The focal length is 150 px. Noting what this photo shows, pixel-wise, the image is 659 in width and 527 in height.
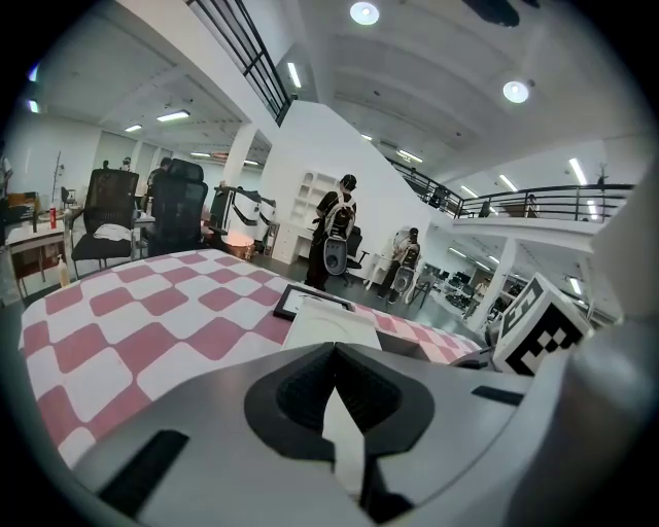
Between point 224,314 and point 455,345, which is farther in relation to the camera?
point 455,345

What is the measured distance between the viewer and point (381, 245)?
3.317 metres

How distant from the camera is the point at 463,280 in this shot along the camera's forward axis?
203.42 inches

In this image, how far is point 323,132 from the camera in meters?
2.717

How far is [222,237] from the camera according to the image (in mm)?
2012

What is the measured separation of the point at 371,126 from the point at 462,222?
5299mm

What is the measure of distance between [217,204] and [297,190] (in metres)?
1.578

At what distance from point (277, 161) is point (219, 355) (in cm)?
375.9

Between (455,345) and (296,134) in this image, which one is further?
(296,134)

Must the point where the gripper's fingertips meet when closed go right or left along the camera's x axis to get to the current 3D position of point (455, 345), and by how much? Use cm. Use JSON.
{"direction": "right", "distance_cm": 44.2}

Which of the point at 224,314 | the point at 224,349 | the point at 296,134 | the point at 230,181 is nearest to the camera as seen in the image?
the point at 224,349

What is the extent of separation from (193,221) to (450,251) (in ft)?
22.999

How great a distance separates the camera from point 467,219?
3633mm

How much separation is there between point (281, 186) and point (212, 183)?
4.406 m

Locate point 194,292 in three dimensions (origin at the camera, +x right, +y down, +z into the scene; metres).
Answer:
(-0.291, 0.056, 0.264)

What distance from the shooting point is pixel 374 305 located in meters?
2.515

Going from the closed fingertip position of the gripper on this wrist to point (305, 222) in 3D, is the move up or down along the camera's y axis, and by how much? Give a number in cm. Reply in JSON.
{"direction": "up", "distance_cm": 94.2}

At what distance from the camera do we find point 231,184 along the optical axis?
2.307 metres

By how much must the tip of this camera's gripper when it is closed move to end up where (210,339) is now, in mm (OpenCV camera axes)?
(-198, 61, 84)

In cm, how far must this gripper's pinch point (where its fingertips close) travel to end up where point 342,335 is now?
13.4

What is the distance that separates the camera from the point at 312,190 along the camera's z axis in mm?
2927

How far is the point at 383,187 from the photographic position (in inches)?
118.49

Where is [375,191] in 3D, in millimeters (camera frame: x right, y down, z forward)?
(904, -1562, 3033)

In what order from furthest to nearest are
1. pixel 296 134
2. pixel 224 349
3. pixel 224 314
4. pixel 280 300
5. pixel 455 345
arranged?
1. pixel 296 134
2. pixel 455 345
3. pixel 280 300
4. pixel 224 314
5. pixel 224 349

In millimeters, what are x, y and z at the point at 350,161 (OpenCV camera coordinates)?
(381, -2185, 2868)

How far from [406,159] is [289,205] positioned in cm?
637.1

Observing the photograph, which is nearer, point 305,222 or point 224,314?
point 224,314
